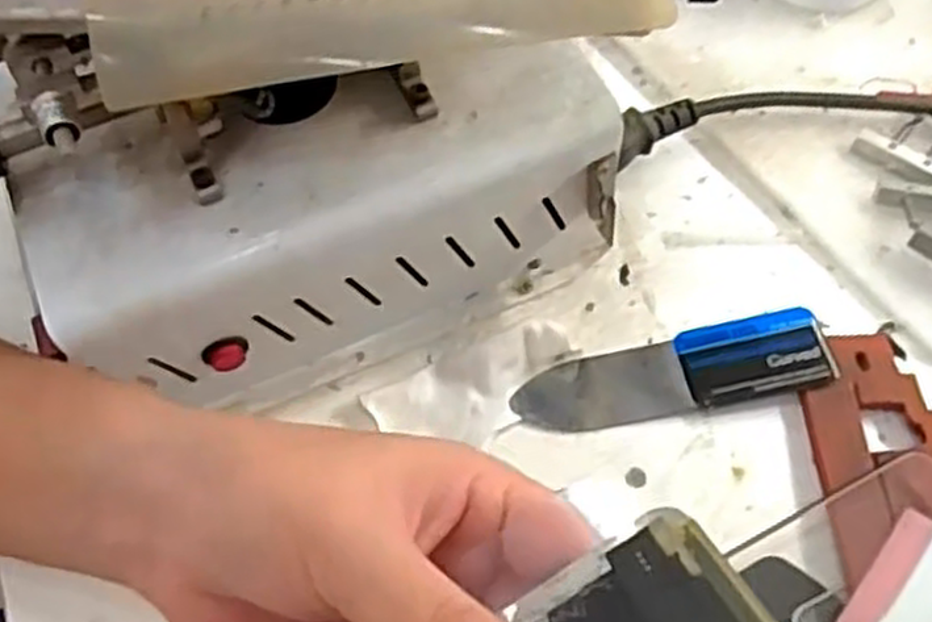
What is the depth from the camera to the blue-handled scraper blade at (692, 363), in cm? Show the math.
Edges: (511, 410), (826, 342)
Actual size parallel to the image plane ~ 12.5 cm
Size in pixels = sqrt((826 - 511)**2 + (410 - 342)**2) = 322 px
Focal length ~ 970 px
Depth = focal length * actual size / size in pixels = 970 * 12.5 / 322 = 37.7 cm
